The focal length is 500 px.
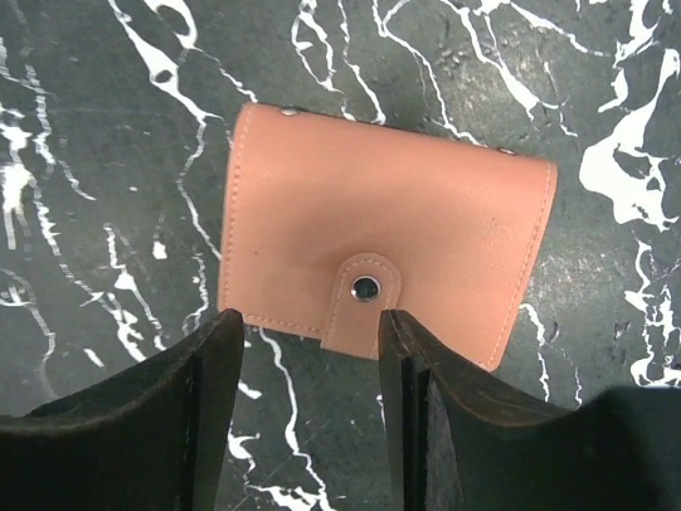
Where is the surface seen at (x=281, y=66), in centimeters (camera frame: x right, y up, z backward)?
(-2.1, 6.7, -17.4)

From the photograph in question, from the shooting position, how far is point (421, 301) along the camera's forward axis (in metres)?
0.17

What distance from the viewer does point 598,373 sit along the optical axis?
0.617ft

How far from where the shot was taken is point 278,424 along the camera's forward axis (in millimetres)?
209

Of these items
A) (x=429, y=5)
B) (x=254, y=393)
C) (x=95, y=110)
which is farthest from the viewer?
(x=254, y=393)

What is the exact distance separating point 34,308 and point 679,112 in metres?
0.26

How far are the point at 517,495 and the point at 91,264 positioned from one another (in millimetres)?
194

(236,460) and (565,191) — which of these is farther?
(236,460)

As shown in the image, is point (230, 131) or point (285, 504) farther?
point (285, 504)

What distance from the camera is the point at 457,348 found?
0.17 metres

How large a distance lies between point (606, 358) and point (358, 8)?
0.16 meters

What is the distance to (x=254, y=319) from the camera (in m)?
0.18

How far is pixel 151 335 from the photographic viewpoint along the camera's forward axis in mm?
206

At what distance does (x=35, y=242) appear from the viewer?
0.20 metres

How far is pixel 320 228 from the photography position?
16.6 centimetres

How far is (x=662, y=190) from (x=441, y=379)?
0.14 m

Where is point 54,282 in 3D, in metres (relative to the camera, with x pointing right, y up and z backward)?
(-0.120, -0.011, -0.205)

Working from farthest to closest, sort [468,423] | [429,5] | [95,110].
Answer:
[95,110], [429,5], [468,423]

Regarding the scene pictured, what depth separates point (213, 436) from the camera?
113mm

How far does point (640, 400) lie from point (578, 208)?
15.5 cm

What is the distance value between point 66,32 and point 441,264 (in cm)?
15.9

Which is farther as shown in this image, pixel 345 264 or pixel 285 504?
pixel 285 504

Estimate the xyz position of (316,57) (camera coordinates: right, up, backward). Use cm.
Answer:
(-0.8, 6.9, -17.2)
